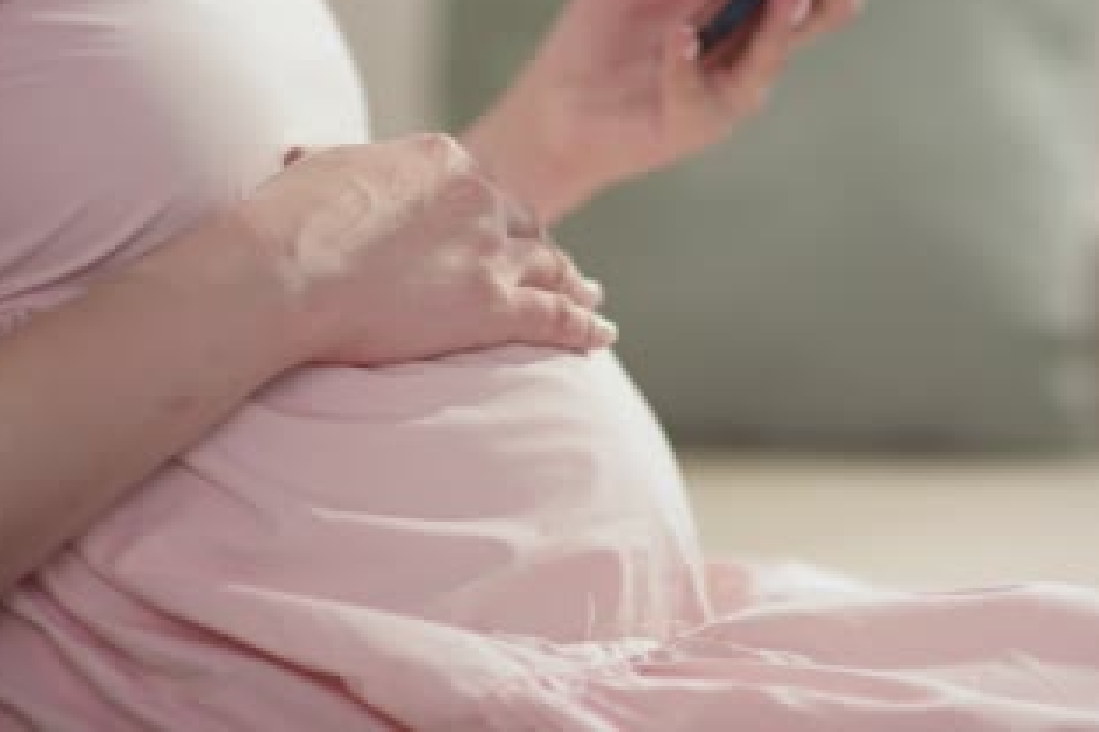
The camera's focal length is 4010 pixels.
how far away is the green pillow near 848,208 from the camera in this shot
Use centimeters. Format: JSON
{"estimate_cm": 272.6}
